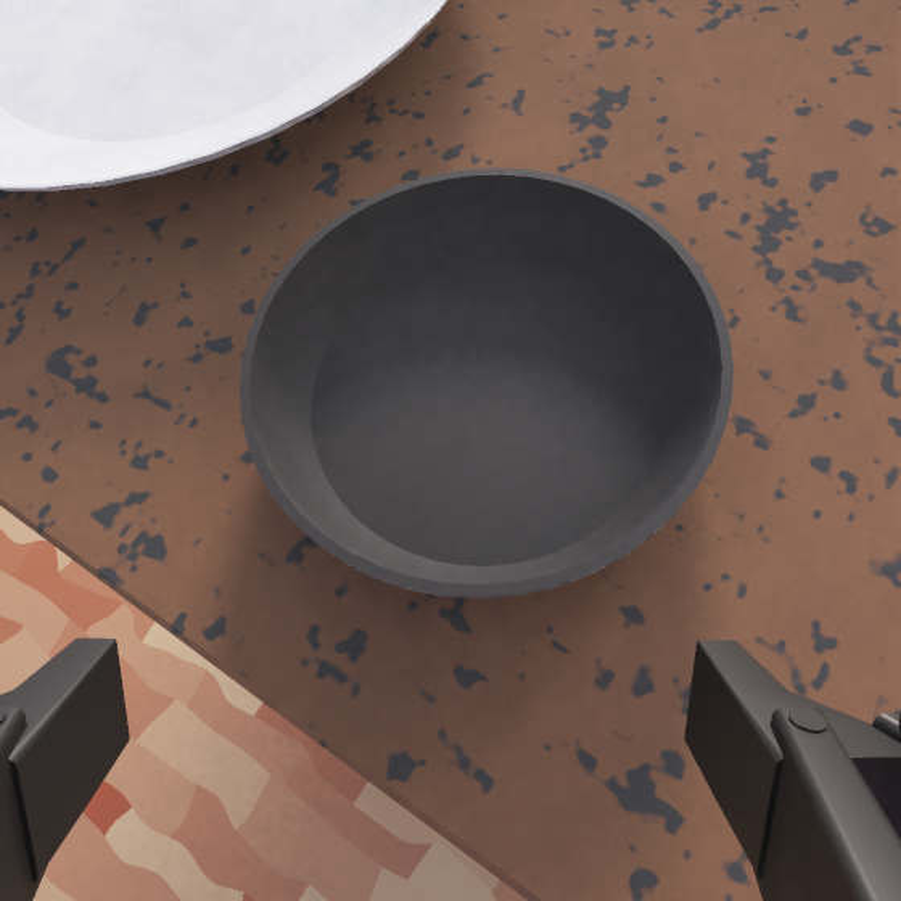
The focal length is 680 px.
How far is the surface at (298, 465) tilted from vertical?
31°

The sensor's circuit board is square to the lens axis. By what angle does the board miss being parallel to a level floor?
24°

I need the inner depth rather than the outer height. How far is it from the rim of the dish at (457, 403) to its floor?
2 cm

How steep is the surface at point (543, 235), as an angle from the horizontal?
57°

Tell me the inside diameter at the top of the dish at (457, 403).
12 cm

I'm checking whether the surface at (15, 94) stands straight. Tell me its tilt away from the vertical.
90°

